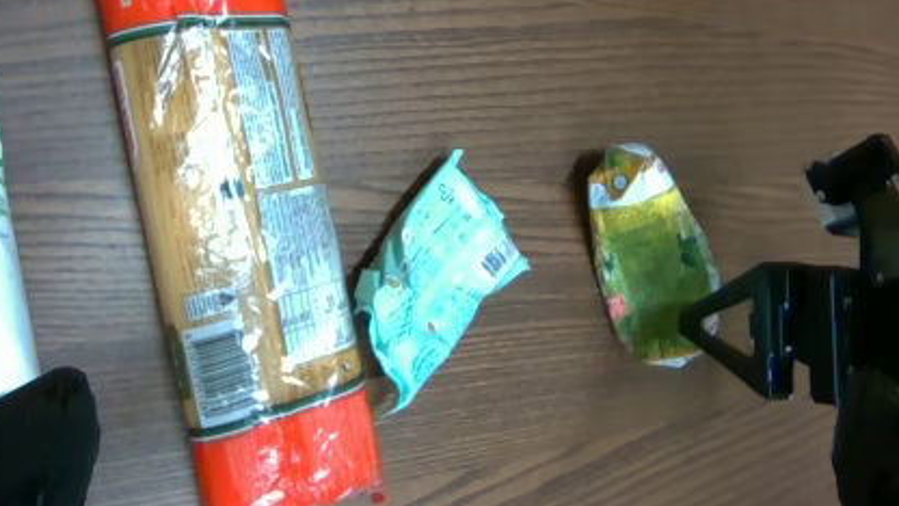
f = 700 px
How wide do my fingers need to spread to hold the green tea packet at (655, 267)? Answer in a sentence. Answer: To fit around the green tea packet at (655, 267), the fingers should spread 68 millimeters.
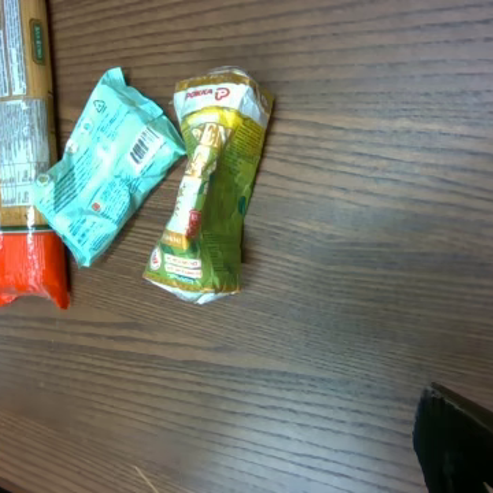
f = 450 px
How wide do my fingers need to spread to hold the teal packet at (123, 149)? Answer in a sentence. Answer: To fit around the teal packet at (123, 149), the fingers should spread 70 millimeters.
